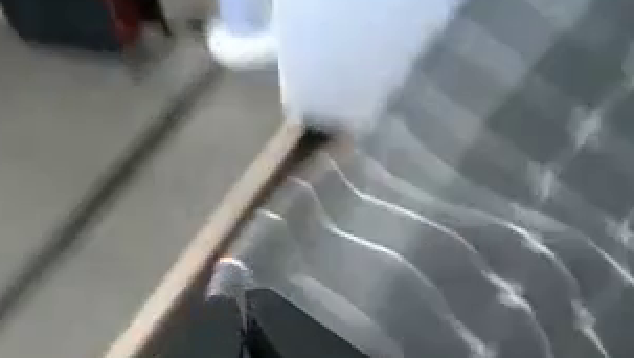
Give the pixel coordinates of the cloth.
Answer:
(522, 256)

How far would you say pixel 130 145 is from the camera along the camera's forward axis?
6.488 feet

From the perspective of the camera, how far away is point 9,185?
6.264 feet

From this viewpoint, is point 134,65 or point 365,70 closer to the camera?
point 365,70

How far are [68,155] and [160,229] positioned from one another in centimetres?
48.1

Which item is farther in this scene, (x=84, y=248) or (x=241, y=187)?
(x=84, y=248)

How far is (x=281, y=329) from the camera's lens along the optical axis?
8.8 centimetres

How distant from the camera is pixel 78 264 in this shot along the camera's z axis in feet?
5.423

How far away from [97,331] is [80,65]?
3.879 ft

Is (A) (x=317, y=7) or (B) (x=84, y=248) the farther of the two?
(B) (x=84, y=248)

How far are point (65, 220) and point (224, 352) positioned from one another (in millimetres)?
1827

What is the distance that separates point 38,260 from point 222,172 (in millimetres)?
548

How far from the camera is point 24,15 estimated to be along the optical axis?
2.433 metres

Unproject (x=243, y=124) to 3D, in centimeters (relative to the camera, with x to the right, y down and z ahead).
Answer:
(-22.0, -15.9, 199.9)

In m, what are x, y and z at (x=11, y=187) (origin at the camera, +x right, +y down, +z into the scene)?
(-0.908, 0.023, 1.900)

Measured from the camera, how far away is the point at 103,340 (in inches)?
58.15

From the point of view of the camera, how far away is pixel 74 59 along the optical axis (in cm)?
237.9

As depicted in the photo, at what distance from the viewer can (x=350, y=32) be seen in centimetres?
54.3
